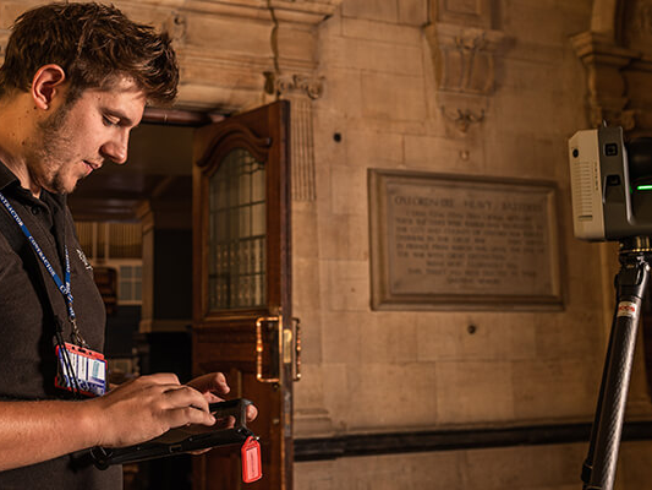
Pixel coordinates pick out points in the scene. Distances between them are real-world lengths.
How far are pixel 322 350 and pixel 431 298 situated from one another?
0.86 m

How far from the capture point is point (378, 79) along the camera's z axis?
5467mm

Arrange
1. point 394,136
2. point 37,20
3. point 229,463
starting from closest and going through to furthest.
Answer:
point 37,20
point 229,463
point 394,136

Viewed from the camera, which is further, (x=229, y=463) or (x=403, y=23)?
(x=403, y=23)

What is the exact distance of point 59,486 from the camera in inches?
45.8

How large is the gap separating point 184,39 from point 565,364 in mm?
3399

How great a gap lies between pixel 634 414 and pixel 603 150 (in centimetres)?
374

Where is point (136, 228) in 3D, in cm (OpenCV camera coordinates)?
(-389, -34, 1657)

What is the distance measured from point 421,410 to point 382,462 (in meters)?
0.43

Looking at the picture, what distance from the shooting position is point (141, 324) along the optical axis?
11.5 metres

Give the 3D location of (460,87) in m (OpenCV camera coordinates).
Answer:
(0.92, -1.08, 5.70)

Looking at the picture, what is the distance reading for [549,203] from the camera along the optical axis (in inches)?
232

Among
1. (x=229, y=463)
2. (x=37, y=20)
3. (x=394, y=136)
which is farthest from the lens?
(x=394, y=136)

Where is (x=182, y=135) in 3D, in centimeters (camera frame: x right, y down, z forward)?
(-136, -104, 772)

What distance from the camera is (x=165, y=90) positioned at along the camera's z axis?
1.34 metres

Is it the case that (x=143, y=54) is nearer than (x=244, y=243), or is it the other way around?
(x=143, y=54)

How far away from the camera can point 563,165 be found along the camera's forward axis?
237 inches

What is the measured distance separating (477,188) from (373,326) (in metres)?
1.26

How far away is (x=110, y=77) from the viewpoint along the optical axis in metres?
1.24

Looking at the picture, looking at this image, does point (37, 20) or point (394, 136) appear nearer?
point (37, 20)

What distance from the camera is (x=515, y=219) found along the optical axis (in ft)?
19.0

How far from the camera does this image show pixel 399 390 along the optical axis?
5.25 m

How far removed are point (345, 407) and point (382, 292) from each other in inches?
30.1
